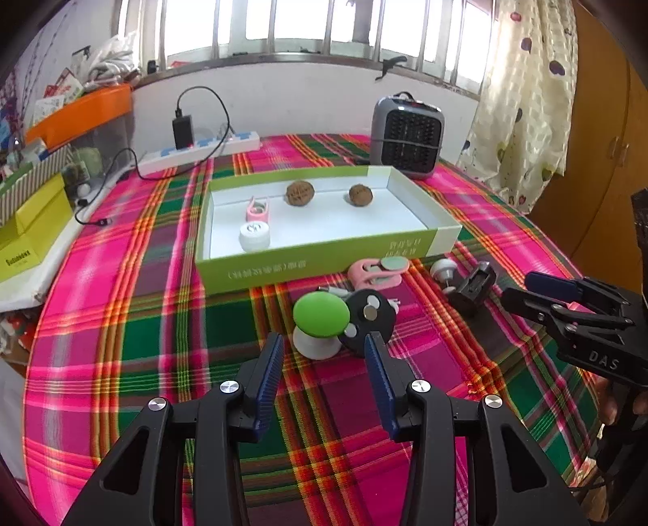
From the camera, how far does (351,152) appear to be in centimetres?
45.5

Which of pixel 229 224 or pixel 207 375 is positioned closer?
pixel 207 375

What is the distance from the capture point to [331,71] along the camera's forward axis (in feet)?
1.543

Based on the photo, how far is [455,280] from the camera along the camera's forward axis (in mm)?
215

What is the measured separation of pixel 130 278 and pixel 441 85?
861 mm

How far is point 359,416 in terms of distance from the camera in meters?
0.128

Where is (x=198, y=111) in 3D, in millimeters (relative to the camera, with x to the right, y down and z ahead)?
(-308, -405, 459)

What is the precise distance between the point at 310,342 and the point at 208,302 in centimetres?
8.7

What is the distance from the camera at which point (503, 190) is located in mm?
697

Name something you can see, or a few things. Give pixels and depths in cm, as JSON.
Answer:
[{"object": "small pink plastic clip", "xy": [258, 209], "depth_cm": 24.5}, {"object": "shallow green-and-white cardboard box lid", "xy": [324, 259], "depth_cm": 18.9}, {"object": "round white plastic cap", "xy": [254, 236], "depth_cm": 20.5}, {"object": "grey box-shaped fan heater", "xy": [407, 135], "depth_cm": 31.8}]

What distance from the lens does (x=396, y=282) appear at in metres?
0.202

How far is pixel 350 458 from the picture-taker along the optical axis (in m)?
0.110

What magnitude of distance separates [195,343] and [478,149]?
936mm

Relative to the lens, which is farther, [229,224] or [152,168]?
[152,168]

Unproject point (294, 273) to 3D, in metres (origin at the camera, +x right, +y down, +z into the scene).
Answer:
(-0.023, -0.002, 0.191)

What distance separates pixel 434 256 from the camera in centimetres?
23.8

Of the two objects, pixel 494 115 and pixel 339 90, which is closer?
pixel 339 90

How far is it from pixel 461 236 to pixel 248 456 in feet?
0.999
